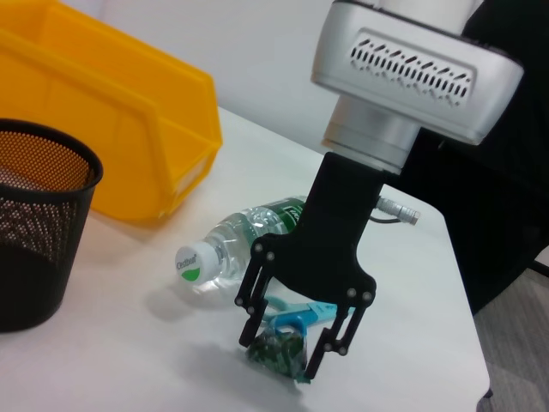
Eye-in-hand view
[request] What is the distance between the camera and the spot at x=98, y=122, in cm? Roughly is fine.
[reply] 41 cm
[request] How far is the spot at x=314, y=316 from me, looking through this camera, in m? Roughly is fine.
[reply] 0.44 m
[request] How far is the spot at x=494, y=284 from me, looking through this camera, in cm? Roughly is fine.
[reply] 105 cm
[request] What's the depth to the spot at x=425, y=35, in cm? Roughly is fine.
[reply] 26 cm
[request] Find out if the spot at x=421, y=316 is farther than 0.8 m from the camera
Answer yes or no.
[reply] no
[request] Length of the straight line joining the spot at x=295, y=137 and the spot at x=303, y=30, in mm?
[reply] 171 mm
